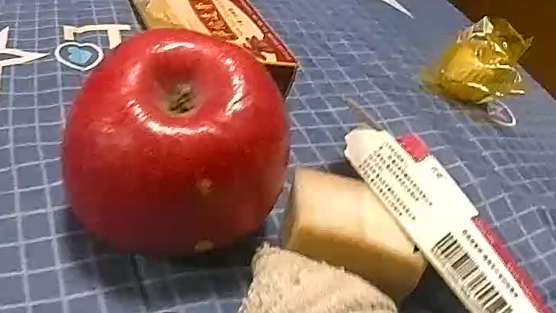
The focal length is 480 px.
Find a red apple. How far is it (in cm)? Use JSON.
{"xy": [176, 144], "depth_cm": 12.7}
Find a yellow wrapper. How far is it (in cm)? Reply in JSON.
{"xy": [478, 67], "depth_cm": 28.7}
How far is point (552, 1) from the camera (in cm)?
155.2
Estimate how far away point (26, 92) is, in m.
0.201
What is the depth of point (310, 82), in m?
0.270
